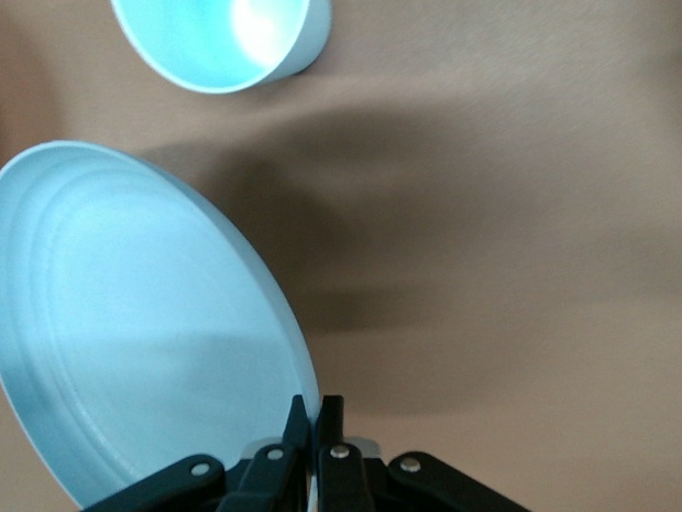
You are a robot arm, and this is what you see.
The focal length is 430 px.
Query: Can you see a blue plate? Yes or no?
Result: Yes.
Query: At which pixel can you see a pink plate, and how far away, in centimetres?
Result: No pink plate in view, so I can't say.
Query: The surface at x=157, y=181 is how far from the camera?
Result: Roughly 15.4 cm.
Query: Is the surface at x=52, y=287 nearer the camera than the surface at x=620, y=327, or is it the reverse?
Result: The surface at x=52, y=287.
